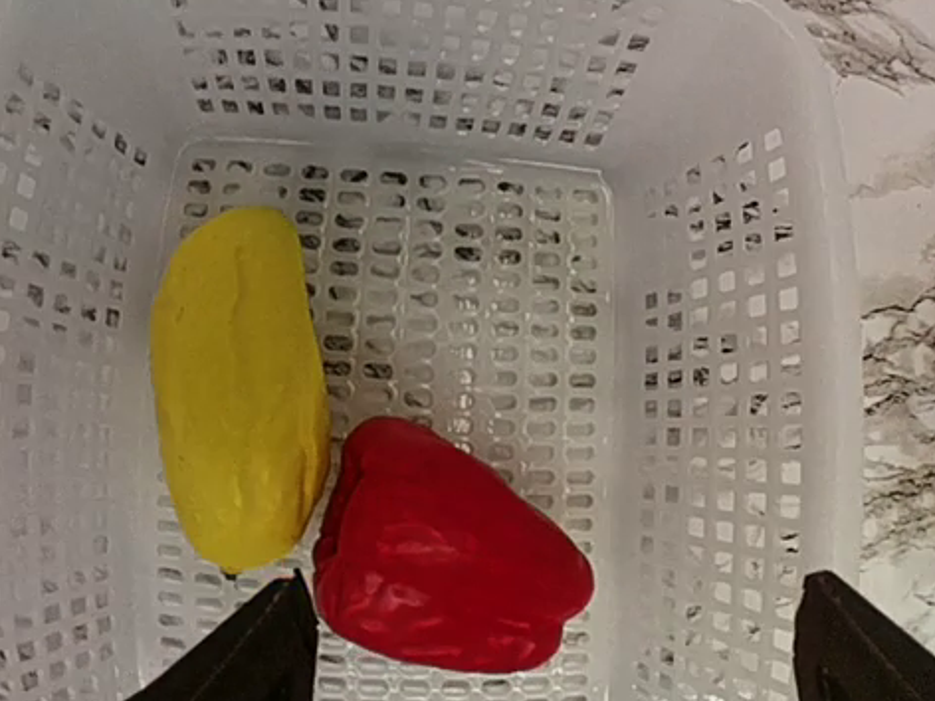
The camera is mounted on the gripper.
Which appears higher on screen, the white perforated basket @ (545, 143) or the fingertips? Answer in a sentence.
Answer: In the photo, the white perforated basket @ (545, 143) appears higher than the fingertips.
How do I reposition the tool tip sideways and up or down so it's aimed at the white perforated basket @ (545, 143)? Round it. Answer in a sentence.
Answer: Adjust 0 inches left and 1 inch up.
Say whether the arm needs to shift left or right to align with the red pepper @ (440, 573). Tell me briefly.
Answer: Left, judging by the image.
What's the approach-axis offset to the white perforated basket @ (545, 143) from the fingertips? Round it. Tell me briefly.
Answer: 8 inches forward.
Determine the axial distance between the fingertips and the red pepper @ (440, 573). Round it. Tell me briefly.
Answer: About 2 inches along the axis.
